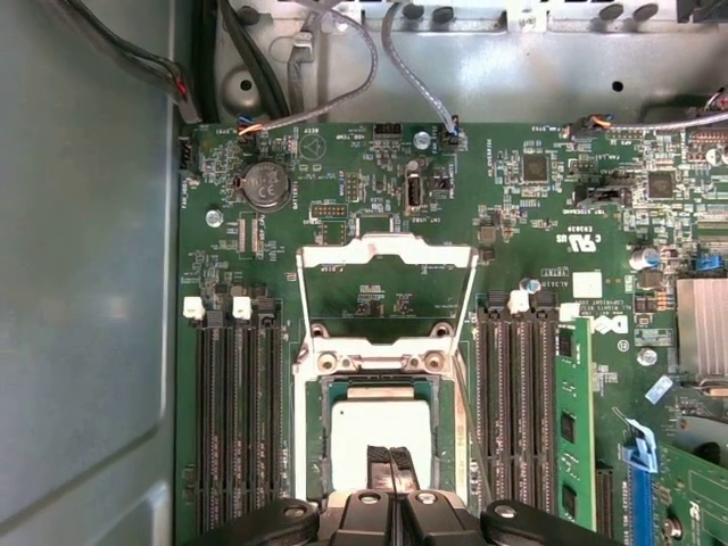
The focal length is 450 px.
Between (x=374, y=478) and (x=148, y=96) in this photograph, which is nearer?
(x=374, y=478)

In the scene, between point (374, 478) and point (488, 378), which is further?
point (488, 378)

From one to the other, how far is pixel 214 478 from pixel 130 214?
11.7 centimetres

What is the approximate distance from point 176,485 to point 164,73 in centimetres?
17.1

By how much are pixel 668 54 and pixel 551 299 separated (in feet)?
0.488

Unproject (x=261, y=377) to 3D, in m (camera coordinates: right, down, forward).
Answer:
(-0.046, 0.044, 0.198)

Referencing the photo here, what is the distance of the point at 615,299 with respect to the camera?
0.203 meters

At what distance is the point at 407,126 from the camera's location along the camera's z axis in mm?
207

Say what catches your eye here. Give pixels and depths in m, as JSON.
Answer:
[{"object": "cpu", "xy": [382, 423], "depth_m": 0.191}, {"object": "green motherboard", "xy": [341, 172], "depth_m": 0.205}]

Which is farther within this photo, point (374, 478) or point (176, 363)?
point (176, 363)

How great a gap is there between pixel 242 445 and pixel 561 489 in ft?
0.453

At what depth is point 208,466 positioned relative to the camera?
19.5cm

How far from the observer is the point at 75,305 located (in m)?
0.134

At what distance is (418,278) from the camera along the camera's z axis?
0.203m

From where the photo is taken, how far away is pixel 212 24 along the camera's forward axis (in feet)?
0.738

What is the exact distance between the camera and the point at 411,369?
19.5cm

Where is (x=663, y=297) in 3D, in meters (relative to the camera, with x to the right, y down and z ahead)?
(0.136, 0.009, 0.202)

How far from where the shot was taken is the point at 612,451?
0.200 m
